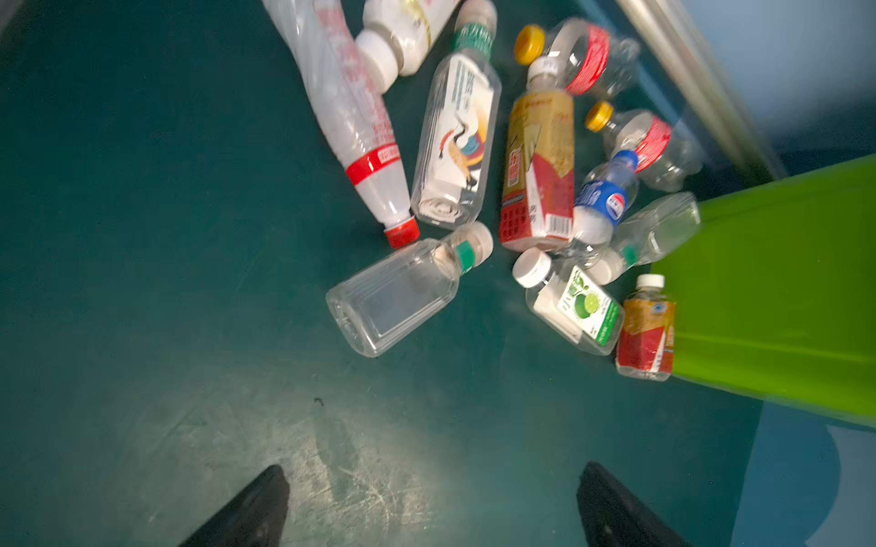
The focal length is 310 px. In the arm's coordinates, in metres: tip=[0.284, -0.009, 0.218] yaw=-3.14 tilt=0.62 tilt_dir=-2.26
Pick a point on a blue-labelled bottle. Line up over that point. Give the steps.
Blue-labelled bottle: at (602, 198)
Going straight down, the gripper lands at: (335, 350)
Gap right in the image ≈ 0.276 m
Gap up in the image ≈ 0.147 m
Image right, in the arm's axes = (cos(yaw), sin(yaw)) = (cos(-3.14), sin(-3.14)) = (-1.000, -0.002)
Image up, in the arm's axes = (-sin(yaw), cos(yaw)) = (0.002, -1.000)
Move = gap right × image right + gap up × image up = 0.276 × (-1.000, -0.002) + 0.147 × (0.002, -1.000) = (-0.276, -0.148) m
Target = tip + move = (0.284, -0.009) + (-0.276, -0.148) = (0.008, -0.157) m
Length of the move = √((-0.276)² + (-0.148)²) = 0.313 m
Lined up before the move (within 0.02 m)? 0.313 ≥ 0.02, so no
